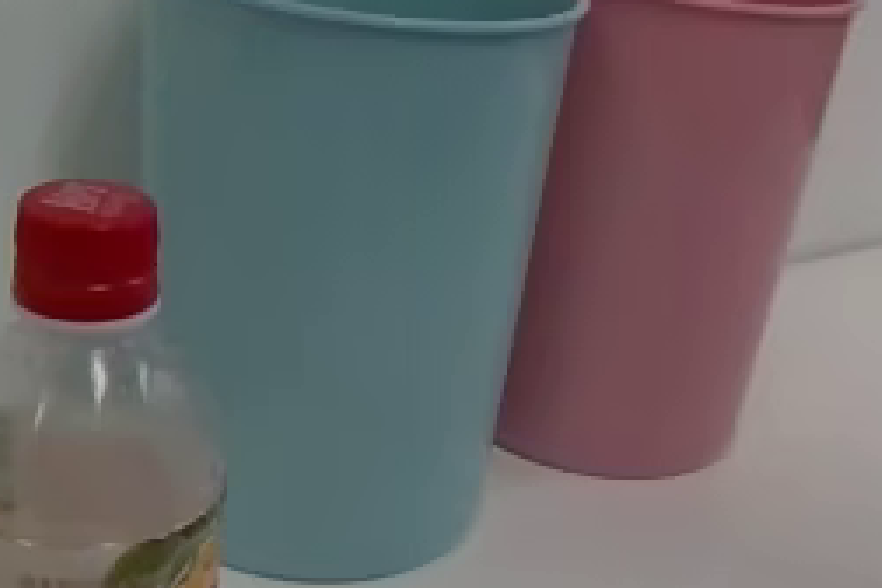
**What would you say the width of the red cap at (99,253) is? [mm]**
around 29 millimetres

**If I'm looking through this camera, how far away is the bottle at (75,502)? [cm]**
around 30.0 centimetres

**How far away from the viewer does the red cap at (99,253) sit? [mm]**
around 291 millimetres

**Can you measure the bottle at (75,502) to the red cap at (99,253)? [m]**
around 0.055 metres

